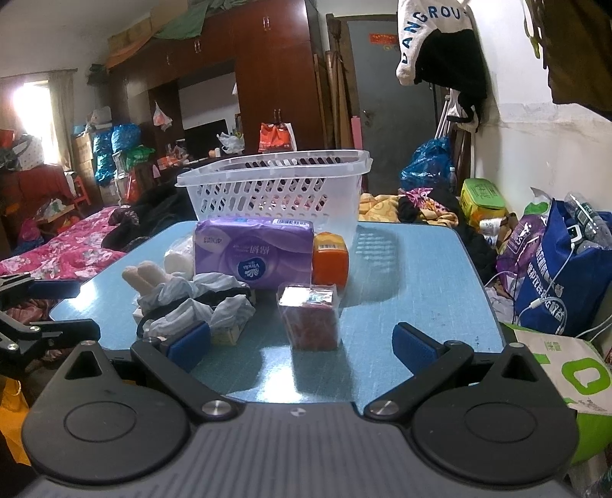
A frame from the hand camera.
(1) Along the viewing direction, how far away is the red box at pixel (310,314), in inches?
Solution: 8.3
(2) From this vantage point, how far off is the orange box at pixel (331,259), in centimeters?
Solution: 30.0
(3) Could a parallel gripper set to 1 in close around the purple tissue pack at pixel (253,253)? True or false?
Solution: false
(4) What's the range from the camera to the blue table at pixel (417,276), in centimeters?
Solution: 33.0
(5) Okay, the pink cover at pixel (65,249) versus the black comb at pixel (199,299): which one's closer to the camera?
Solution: black comb
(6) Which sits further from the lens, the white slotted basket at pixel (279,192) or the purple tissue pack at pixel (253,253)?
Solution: white slotted basket
